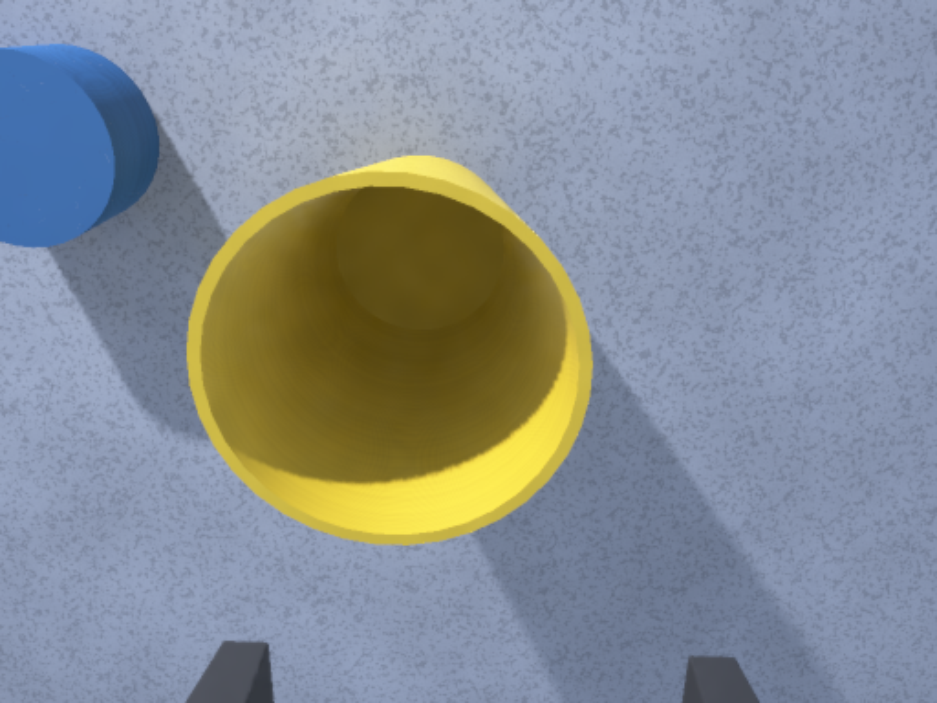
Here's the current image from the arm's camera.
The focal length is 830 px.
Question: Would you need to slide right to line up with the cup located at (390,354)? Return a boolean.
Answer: false

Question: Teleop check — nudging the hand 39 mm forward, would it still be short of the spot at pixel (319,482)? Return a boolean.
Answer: true

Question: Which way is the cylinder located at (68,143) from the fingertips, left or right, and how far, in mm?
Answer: left 119 mm

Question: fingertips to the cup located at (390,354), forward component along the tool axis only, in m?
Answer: 0.155 m

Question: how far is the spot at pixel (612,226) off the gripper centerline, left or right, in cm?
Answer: right 4.2 cm

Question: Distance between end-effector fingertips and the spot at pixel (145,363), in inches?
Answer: 8.5 in

